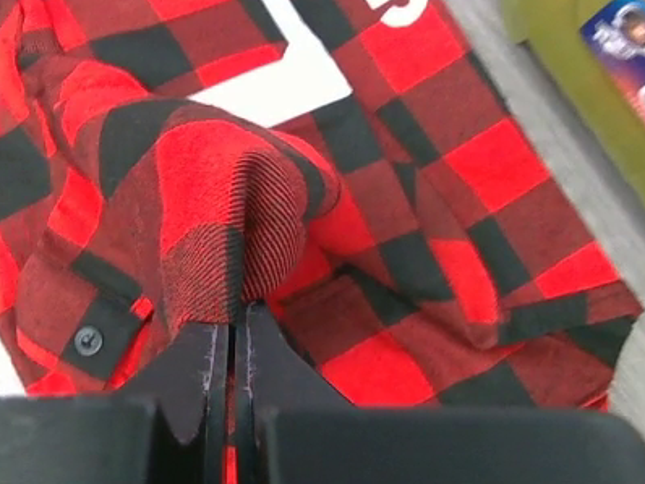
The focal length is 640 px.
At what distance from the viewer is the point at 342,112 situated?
11.36 inches

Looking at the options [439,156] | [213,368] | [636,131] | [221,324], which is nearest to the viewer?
[213,368]

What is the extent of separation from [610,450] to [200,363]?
0.071 metres

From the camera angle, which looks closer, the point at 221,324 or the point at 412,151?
the point at 221,324

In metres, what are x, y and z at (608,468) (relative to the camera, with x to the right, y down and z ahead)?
(0.015, 0.012, 0.035)

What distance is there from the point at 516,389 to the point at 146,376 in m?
0.245

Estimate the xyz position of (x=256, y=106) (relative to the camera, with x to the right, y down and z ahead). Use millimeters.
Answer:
(-30, -61, 285)

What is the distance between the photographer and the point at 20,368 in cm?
28.4

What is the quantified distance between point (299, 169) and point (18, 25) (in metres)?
0.209

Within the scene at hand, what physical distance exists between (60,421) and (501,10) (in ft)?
1.123

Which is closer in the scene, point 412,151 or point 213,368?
point 213,368

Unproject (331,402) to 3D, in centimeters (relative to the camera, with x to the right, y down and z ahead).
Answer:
(0.1, 2.1, 8.6)

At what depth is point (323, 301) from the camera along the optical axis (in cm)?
30.2

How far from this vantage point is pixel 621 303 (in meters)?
0.315

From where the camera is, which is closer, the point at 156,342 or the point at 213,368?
the point at 213,368

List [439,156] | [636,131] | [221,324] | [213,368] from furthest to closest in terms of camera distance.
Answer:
1. [439,156]
2. [636,131]
3. [221,324]
4. [213,368]

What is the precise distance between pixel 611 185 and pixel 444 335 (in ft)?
0.387

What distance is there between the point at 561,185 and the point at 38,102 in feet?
0.860

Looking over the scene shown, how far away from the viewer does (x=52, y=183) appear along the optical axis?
288mm

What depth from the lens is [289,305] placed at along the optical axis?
0.299 metres

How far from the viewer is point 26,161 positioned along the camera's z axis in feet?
0.953

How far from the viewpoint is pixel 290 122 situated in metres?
0.284

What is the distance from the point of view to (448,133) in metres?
0.320
